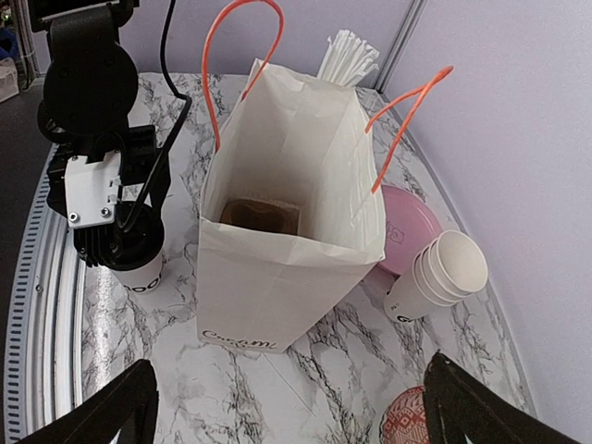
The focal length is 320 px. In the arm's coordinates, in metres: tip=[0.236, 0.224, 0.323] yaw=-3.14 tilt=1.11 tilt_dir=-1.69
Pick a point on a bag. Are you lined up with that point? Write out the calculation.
Bag: at (294, 139)
Going straight down, the gripper lands at: (227, 412)
Gap right in the picture ≈ 0.039 m
Gap up in the picture ≈ 0.283 m
Picture right, in the arm's axes = (cos(yaw), sin(yaw)) = (cos(-3.14), sin(-3.14)) = (-1.000, -0.002)
Picture up, in the arm's axes = (-sin(yaw), cos(yaw)) = (0.002, -1.000)
Move = gap right · picture right + gap up · picture up = 0.039 · (-1.000, -0.002) + 0.283 · (0.002, -1.000) = (-0.038, -0.283) m
Target = tip + move = (0.236, 0.224) + (-0.038, -0.283) = (0.198, -0.059) m
Distance to move = √((-0.038)² + (-0.283)²) = 0.286 m
Lined up (within 0.02 m)? 0.286 ≥ 0.02, so no
